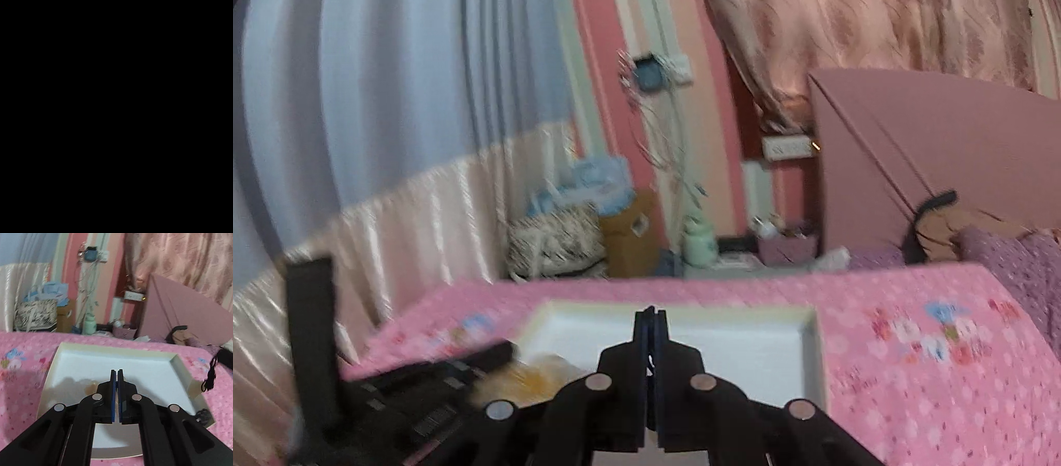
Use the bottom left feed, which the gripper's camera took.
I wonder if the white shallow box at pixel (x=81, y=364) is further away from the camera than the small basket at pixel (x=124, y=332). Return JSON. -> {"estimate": false}
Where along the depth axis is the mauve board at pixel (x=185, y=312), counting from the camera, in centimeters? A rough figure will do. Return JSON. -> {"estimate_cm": 94}
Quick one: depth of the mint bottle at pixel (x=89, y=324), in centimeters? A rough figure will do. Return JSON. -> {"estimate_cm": 92}
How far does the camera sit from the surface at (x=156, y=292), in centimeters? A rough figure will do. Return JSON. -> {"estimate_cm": 82}
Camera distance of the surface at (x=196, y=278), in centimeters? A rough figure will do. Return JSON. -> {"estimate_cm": 83}
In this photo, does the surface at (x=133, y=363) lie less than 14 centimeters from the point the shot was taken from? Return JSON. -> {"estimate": false}
